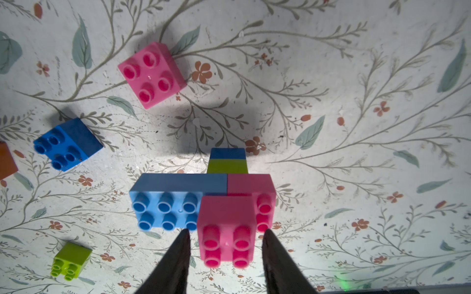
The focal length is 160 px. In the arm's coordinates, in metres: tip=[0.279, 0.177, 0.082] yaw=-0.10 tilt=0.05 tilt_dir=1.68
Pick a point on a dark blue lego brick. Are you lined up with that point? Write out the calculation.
Dark blue lego brick: pixel (69, 143)
Where the gripper would land: (229, 237)
Offset right in the image ≈ -0.134 m
Offset up in the image ≈ 0.030 m
Image right, in the arm's axes = (cos(yaw), sin(yaw)) = (cos(-0.10), sin(-0.10)) = (0.995, -0.100)
Image up, in the arm's axes = (-sin(yaw), cos(yaw)) = (0.100, 0.995)
Move = offset right × image right + offset up × image up = -0.134 × (0.995, -0.100) + 0.030 × (0.100, 0.995) = (-0.130, 0.043) m
Target = tip + move = (0.279, 0.177) + (-0.130, 0.043) = (0.149, 0.220) m
Length of the move = √((-0.130)² + 0.043²) = 0.137 m
Lined up (within 0.02 m)? 0.137 ≥ 0.02, so no
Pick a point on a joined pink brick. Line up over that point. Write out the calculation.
Joined pink brick: pixel (252, 185)
Where the gripper would land: (229, 237)
Offset right in the image ≈ 0.014 m
Offset up in the image ≈ 0.017 m
Image right, in the arm's axes = (cos(yaw), sin(yaw)) = (cos(-0.10), sin(-0.10)) = (0.995, -0.100)
Image up, in the arm's axes = (-sin(yaw), cos(yaw)) = (0.100, 0.995)
Move = offset right × image right + offset up × image up = 0.014 × (0.995, -0.100) + 0.017 × (0.100, 0.995) = (0.016, 0.016) m
Target = tip + move = (0.279, 0.177) + (0.016, 0.016) = (0.295, 0.193) m
Length of the move = √(0.016² + 0.016²) = 0.023 m
Lined up before moving (within 0.02 m)? 0.023 ≥ 0.02, so no
